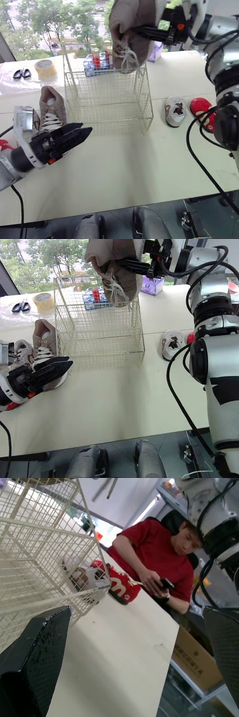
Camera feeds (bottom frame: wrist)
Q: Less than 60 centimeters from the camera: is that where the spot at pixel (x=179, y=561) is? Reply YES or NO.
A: NO
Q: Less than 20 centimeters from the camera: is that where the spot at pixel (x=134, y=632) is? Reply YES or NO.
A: NO
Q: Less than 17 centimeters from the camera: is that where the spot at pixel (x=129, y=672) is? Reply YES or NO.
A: NO
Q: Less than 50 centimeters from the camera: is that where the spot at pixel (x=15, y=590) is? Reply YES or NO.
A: YES
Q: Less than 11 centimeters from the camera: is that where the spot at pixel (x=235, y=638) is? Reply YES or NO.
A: YES
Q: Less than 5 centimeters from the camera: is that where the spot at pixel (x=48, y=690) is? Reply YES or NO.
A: NO
